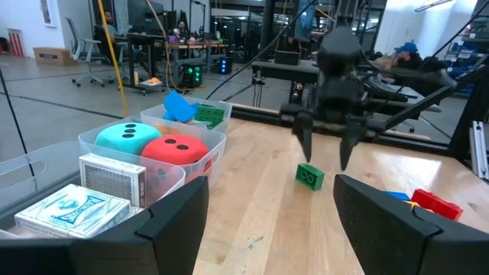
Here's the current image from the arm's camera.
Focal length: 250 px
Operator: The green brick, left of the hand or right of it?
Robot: right
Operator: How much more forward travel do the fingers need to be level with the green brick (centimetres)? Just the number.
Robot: 31.9
